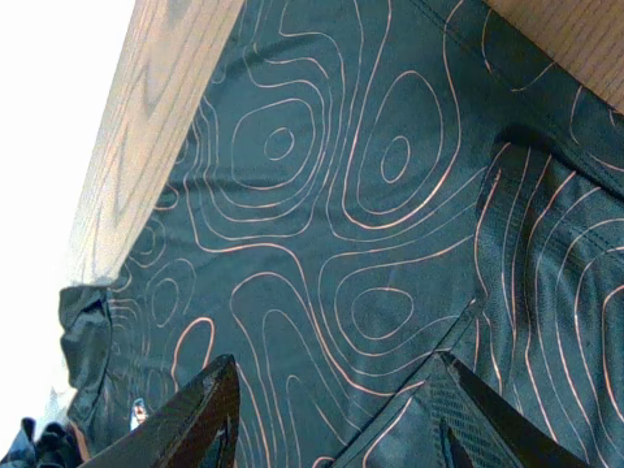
**The point at <412, 117> and the point at <86, 178>: which of them is farther from the lens? Use a full sentence.**
In this photo, of the point at <412, 117> and the point at <86, 178>, the more distant one is the point at <86, 178>.

**closest to cam between the point at <313, 412> and the point at <615, 337>? Use a full sentence.**
Between the point at <313, 412> and the point at <615, 337>, the one more in the foreground is the point at <615, 337>.

**Is the point at <501, 225> nearer the camera than the point at <610, 148>, or is it the reverse? Use a full sentence.**
Looking at the point at <501, 225> and the point at <610, 148>, what sits nearer the lens is the point at <610, 148>.

**How far away from the viewer does the point at <611, 325> sit? Measure in centimeters. Roughly is fine. Use a full sentence.**
From the viewpoint of this photo, the point at <611, 325> is 16cm away.

